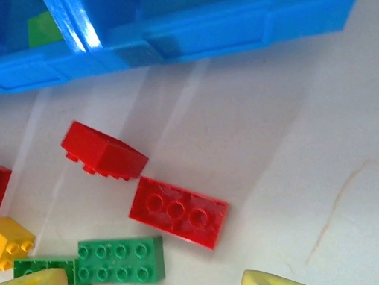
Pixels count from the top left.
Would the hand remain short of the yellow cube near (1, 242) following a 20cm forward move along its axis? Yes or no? No.
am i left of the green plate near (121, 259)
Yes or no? No.
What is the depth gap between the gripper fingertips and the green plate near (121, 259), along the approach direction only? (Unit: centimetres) Around 9.4cm.
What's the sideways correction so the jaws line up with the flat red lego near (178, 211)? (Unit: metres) Right: 0.017m.
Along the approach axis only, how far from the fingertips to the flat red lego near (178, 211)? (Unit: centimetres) Around 10.0cm.
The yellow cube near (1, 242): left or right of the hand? Left.
